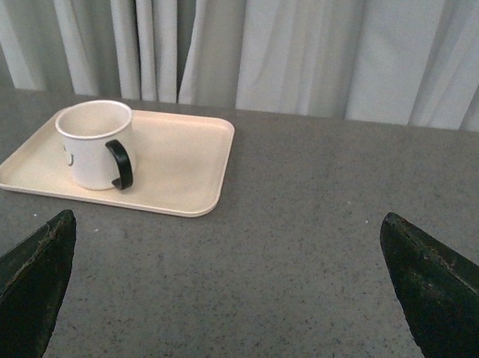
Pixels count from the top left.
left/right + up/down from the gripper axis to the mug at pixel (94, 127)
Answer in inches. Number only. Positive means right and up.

[-6, -7]

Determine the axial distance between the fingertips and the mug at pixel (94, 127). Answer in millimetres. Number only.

369

